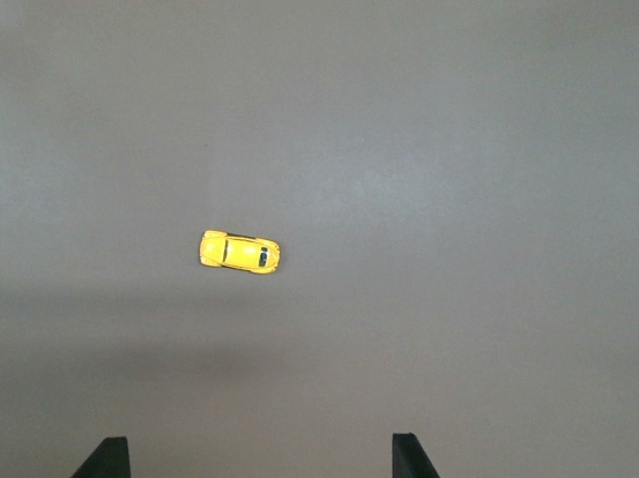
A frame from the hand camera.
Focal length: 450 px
length the yellow beetle car at [254, 254] please In real life, the yellow beetle car at [254, 254] is about 0.105 m long.
Determine the physical width of the yellow beetle car at [254, 254]. Width-wise, the yellow beetle car at [254, 254] comes in at 0.042 m.
